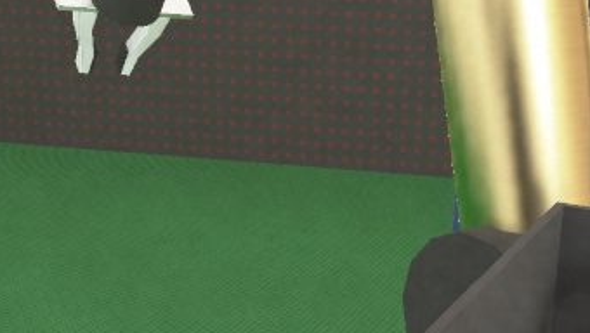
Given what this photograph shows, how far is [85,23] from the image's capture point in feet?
3.10

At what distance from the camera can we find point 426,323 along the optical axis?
614 millimetres

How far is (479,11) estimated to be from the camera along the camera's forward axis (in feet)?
1.87

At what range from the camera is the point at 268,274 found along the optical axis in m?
2.85
